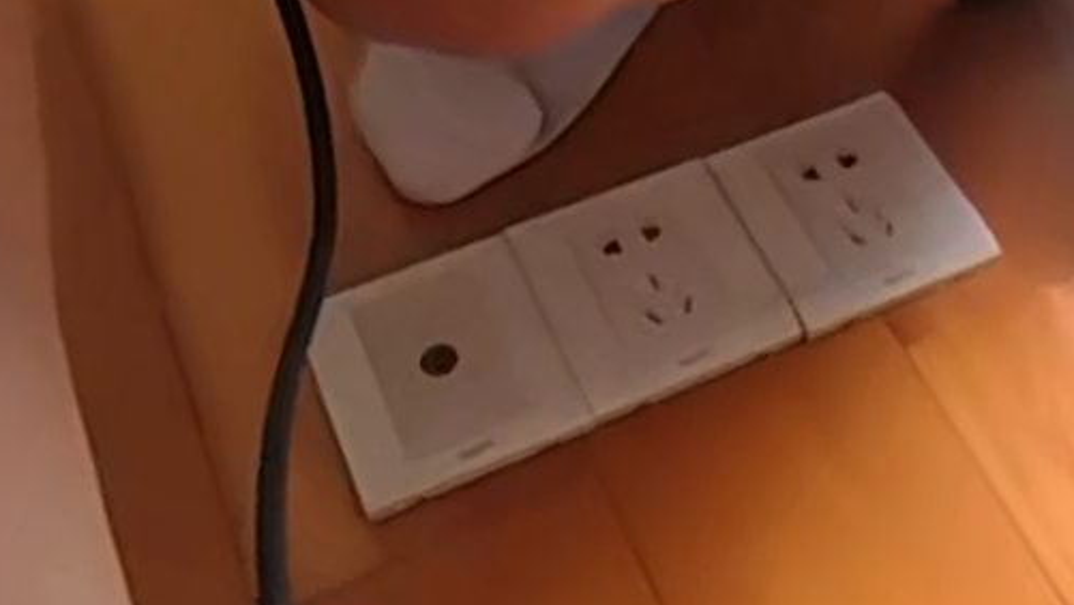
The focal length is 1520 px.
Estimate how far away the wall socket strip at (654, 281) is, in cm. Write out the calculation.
Opposite edges: (327, 421), (941, 164)
Actual size ≈ 25.2 cm
Apparent size = √((941 − 327)² + (421 − 164)²) = 666 px
Depth = focal length × actual size ÷ apparent size = 1520 × 25.2 ÷ 666 = 57.5 cm
